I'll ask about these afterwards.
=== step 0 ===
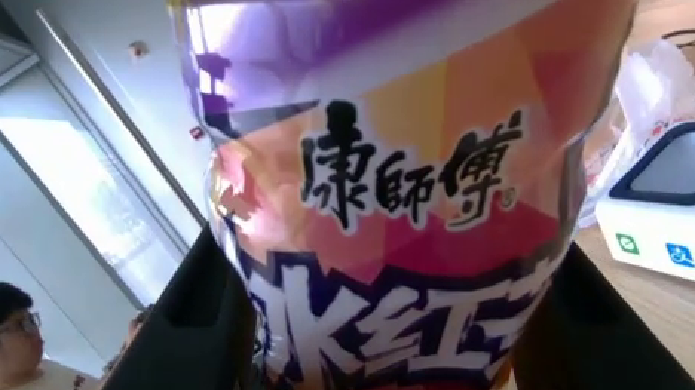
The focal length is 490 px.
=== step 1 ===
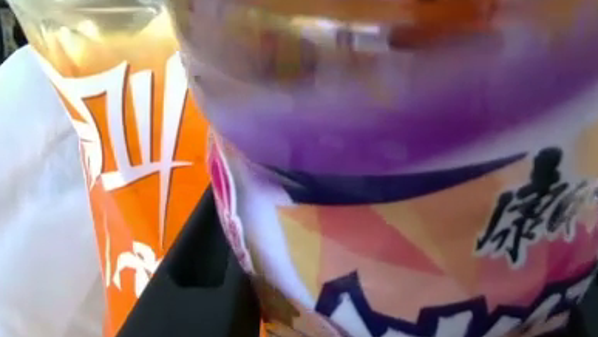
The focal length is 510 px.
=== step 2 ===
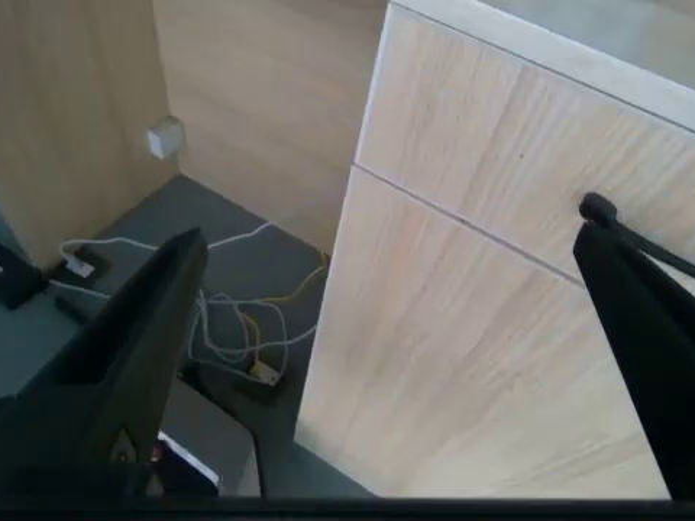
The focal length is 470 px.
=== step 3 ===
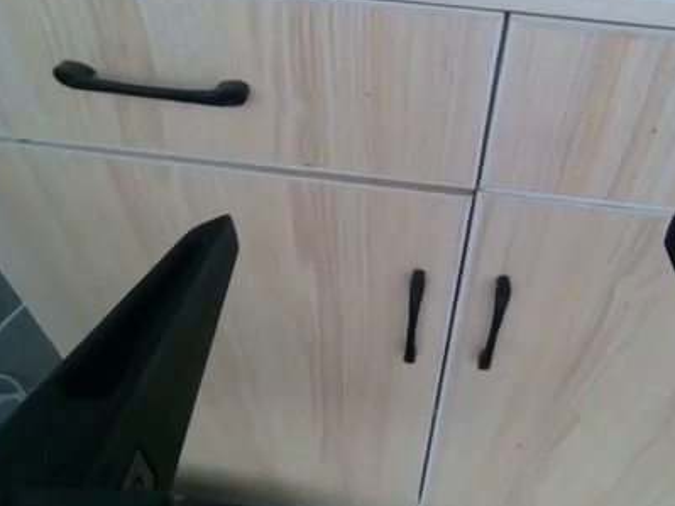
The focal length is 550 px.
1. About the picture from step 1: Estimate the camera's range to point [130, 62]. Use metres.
0.122 metres
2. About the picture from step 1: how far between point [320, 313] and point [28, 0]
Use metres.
0.100 metres
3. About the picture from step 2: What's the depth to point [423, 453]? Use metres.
0.829 metres
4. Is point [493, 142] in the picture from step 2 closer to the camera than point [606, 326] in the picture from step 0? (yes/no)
no
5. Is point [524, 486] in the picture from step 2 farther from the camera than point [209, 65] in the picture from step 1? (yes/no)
yes
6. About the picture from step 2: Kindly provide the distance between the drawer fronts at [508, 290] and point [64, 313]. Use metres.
1.155 metres
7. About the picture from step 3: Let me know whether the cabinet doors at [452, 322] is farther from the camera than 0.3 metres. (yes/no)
yes
